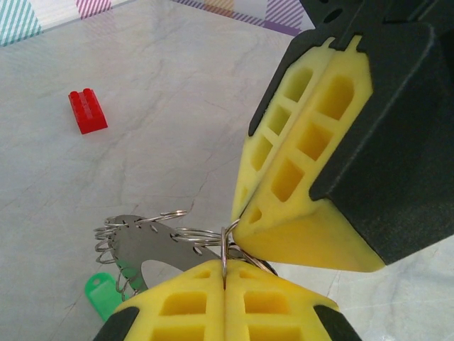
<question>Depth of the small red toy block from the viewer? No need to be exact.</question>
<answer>Approx. 0.34m</answer>
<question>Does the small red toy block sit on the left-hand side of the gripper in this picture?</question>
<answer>Yes</answer>
